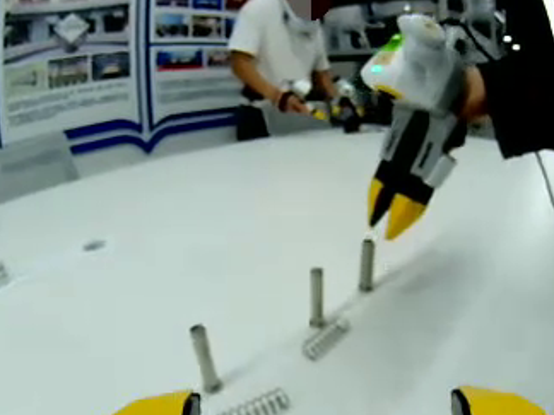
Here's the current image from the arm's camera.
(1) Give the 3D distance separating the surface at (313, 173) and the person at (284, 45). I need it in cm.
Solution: Around 86.1cm, point to point.
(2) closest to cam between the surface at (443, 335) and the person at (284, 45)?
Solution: The surface at (443, 335) is closer to the camera.
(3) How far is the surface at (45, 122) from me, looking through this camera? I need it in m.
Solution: That's 1.779m.
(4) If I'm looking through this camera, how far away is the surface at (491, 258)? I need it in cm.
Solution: Close to 41.5cm.
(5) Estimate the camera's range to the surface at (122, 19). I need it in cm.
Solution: 193.2cm, roughly.
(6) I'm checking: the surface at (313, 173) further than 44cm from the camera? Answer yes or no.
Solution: yes
